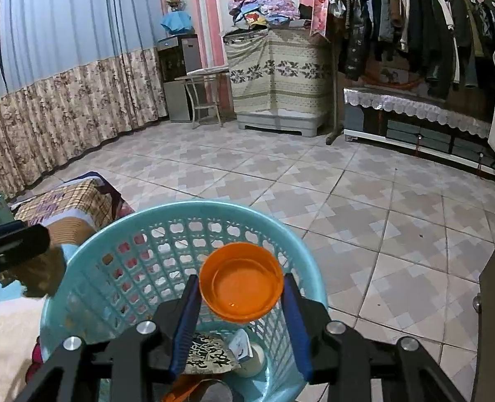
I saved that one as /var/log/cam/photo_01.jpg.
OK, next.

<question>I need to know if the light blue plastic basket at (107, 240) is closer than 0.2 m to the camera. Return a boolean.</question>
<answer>false</answer>
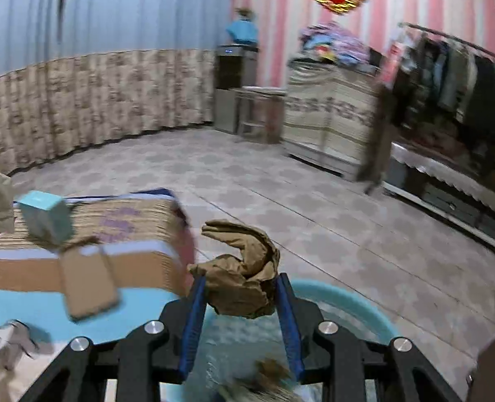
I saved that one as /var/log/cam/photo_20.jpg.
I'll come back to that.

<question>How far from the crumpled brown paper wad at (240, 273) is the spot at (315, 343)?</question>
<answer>0.05 m</answer>
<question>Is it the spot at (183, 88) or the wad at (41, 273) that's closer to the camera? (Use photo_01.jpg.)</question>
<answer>the wad at (41, 273)</answer>
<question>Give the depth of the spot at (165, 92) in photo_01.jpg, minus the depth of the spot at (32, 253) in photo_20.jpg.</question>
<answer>2.41 m</answer>
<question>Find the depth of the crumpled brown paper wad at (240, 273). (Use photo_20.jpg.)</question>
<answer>0.11 m</answer>
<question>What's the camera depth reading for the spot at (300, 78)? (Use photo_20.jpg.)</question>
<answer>1.87 m</answer>
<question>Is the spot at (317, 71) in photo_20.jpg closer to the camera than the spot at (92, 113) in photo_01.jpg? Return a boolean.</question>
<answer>true</answer>
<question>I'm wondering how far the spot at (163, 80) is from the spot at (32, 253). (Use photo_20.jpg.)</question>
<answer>2.59 m</answer>
